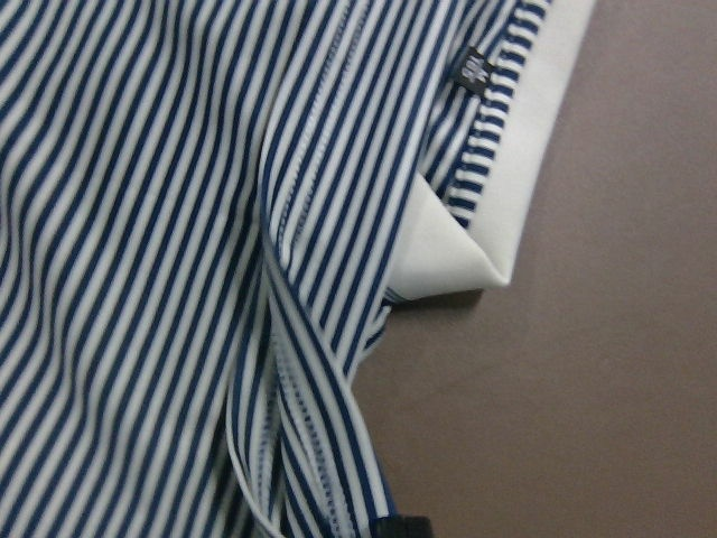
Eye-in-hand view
<question>What's the range from the camera to pixel (208, 336), in m?</question>
<answer>0.171 m</answer>
<question>Depth of pixel (650, 458) from the viewer, in m?</question>
<answer>0.191 m</answer>
<question>In this image, which is closer: pixel (288, 511) or pixel (701, 178)?</question>
<answer>Pixel (288, 511)</answer>
<question>what is distance of pixel (36, 294) to the camera
[m]</question>
<answer>0.169 m</answer>
<question>Find the distance between pixel (278, 159) and the camera. [m]</question>
<answer>0.177 m</answer>
<question>Pixel (650, 458) to pixel (701, 178), how far, in m?</question>
<answer>0.111 m</answer>
<question>How much distance separates the camera from pixel (658, 296), in m?</question>
<answer>0.198 m</answer>
<question>how far between pixel (208, 336) and pixel (658, 296)
[m]</question>
<answer>0.167 m</answer>
